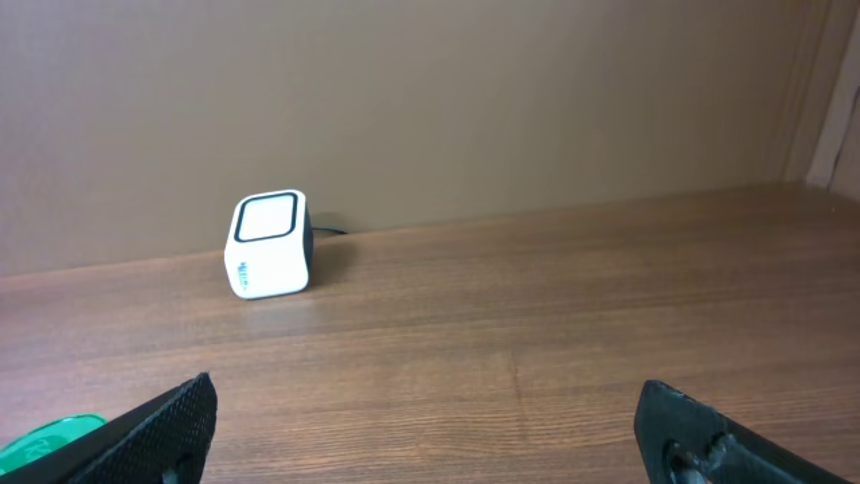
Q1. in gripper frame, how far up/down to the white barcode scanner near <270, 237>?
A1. 13.1 centimetres down.

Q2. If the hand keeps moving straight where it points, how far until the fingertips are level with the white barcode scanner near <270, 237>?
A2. 37.9 centimetres.

